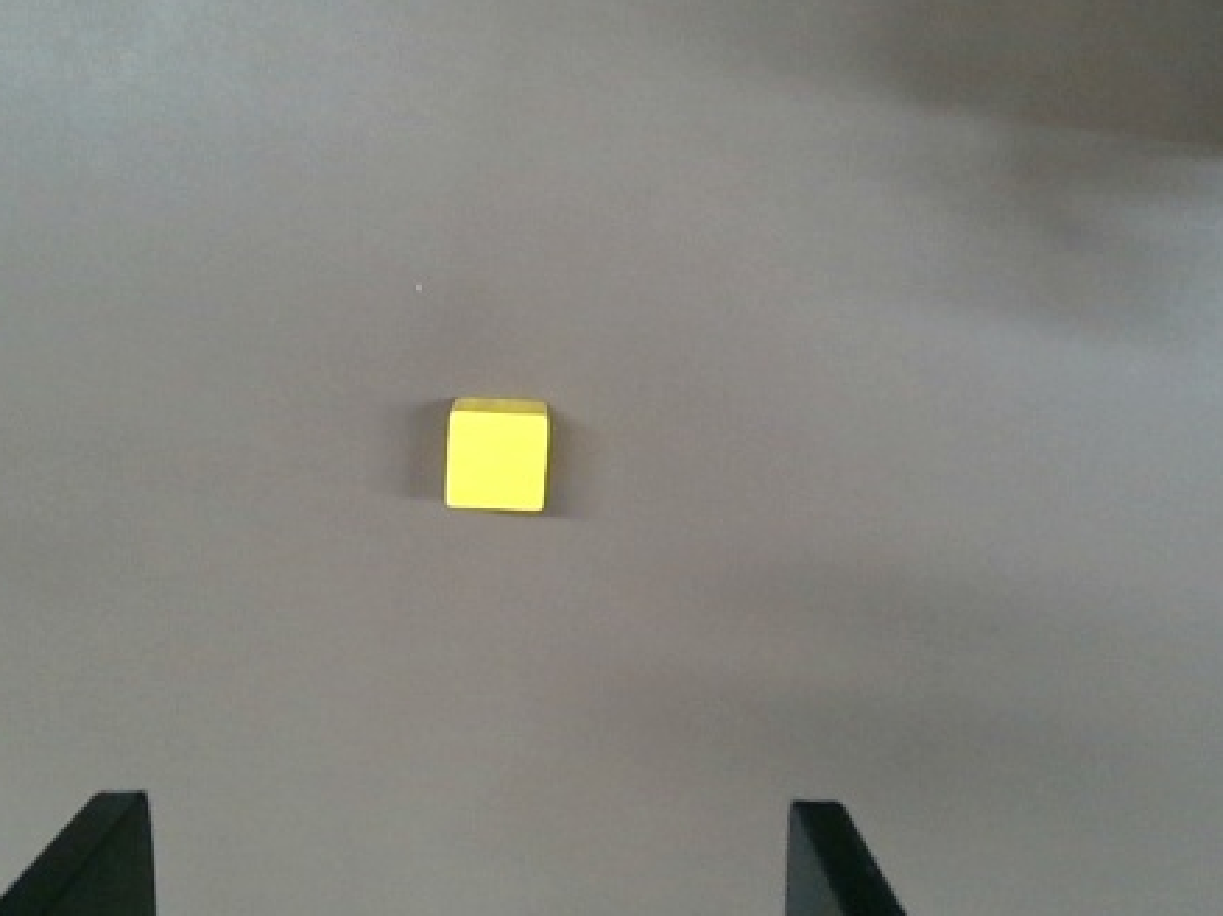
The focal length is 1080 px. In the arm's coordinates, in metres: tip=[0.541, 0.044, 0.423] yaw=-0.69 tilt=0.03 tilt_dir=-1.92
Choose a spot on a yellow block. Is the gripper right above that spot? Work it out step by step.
Yellow block: at (498, 437)
Going straight down, the gripper lands at: (515, 447)
Offset right in the picture ≈ -0.008 m
Offset up in the picture ≈ 0.005 m
Picture right, in the arm's axes = (cos(yaw), sin(yaw)) = (cos(-0.69), sin(-0.69)) = (0.771, -0.637)
Picture up, in the arm's axes = (-sin(yaw), cos(yaw)) = (0.637, 0.771)
Move = offset right · picture right + offset up · picture up = -0.008 · (0.771, -0.637) + 0.005 · (0.637, 0.771) = (-0.003, 0.009) m
Goal = tip + move = (0.541, 0.044) + (-0.003, 0.009) = (0.538, 0.053) m
Distance to move = √((-0.003)² + 0.009²) = 0.009 m
Lined up (within 0.02 m)? 0.009 < 0.02, so yes
